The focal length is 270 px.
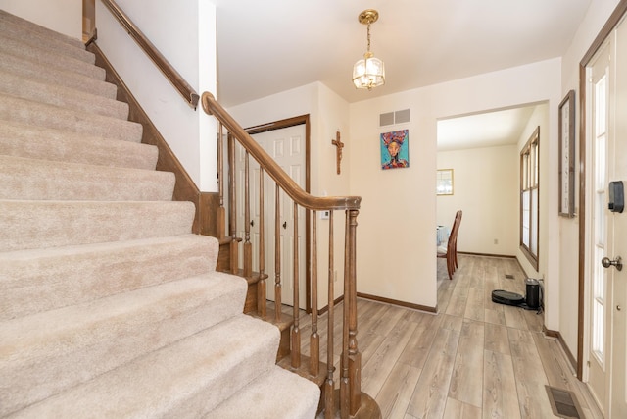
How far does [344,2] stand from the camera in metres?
1.78

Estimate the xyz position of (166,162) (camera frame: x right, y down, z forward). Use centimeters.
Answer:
(-103, -33, 190)

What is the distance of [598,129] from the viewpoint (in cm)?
169

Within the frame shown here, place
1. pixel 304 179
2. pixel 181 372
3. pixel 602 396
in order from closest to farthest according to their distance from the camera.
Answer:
pixel 181 372, pixel 602 396, pixel 304 179

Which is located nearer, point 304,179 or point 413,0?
point 413,0

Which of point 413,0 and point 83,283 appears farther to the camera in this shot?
point 413,0

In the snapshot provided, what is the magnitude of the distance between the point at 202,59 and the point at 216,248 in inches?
47.0

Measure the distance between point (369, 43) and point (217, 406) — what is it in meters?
2.44

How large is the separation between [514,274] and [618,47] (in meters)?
4.16

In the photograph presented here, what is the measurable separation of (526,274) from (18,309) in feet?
18.5

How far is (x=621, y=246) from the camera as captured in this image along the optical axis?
52.8 inches

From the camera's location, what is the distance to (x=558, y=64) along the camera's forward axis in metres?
2.39

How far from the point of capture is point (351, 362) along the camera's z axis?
1265 mm

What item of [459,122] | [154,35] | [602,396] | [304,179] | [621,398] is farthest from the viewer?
[459,122]

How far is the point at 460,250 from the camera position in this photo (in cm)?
636

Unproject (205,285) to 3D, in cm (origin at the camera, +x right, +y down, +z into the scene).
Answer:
(-52, 36, 131)

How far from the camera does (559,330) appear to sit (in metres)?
2.35

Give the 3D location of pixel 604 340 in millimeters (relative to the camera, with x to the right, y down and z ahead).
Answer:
(1628, 733, 1517)

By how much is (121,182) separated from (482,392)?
2.56 m

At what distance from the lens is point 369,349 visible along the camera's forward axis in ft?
7.43

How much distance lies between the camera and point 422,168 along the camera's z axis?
304 cm

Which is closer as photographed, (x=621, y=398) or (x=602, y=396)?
(x=621, y=398)

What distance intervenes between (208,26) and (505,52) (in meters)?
2.40
